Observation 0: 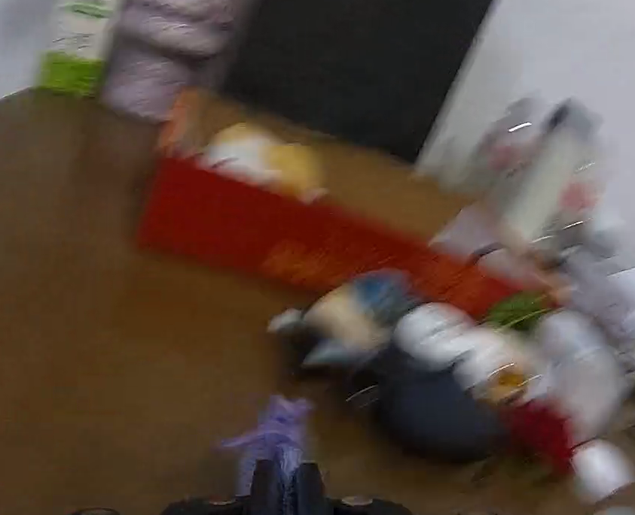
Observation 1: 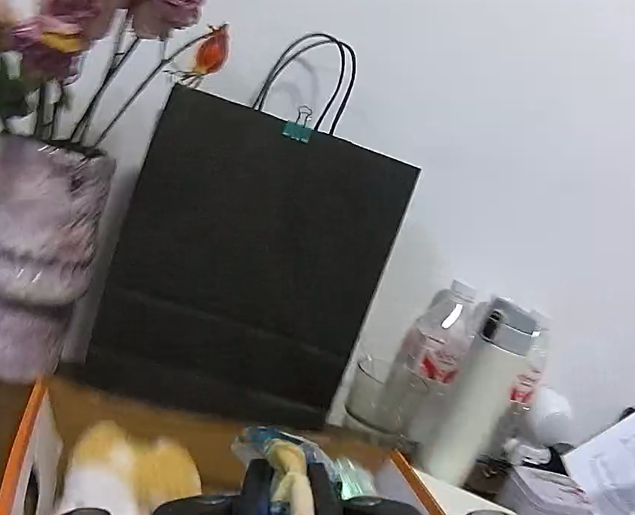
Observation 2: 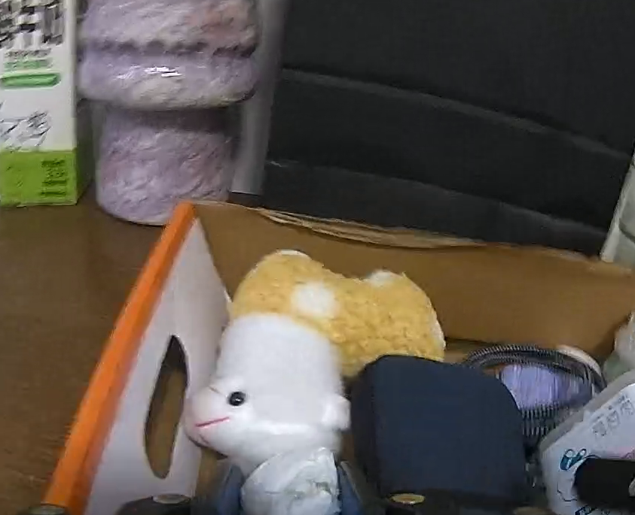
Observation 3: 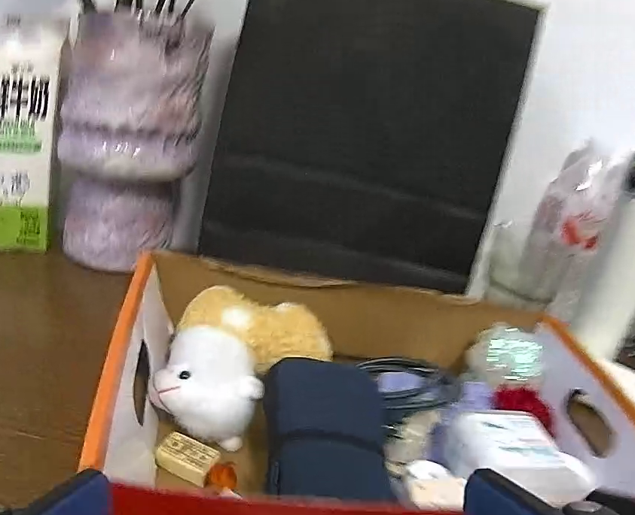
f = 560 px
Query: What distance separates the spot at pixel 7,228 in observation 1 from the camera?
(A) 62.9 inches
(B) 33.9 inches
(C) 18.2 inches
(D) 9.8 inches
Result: (C) 18.2 inches
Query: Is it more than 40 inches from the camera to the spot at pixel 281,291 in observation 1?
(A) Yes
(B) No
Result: (B) No
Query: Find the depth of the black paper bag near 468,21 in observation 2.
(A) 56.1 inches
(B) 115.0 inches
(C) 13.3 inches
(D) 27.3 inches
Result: (C) 13.3 inches
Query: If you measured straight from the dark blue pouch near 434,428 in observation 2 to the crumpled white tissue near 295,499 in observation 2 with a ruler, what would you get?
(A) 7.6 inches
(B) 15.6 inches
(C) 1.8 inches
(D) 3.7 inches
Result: (D) 3.7 inches
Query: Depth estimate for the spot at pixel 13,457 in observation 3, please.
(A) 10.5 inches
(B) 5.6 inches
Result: (A) 10.5 inches
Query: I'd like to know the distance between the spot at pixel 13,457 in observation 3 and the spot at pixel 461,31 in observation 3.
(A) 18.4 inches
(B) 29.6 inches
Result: (A) 18.4 inches
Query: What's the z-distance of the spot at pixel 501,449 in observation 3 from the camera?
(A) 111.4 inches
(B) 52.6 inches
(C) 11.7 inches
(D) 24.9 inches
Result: (C) 11.7 inches
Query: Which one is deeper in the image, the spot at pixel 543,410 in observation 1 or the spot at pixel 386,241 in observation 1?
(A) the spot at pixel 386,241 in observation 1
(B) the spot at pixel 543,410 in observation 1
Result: (B) the spot at pixel 543,410 in observation 1
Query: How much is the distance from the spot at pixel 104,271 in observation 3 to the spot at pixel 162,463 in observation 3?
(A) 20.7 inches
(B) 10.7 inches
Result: (B) 10.7 inches
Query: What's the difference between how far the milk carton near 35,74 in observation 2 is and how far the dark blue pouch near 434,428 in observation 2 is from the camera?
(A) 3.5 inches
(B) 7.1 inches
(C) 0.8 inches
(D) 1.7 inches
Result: (B) 7.1 inches
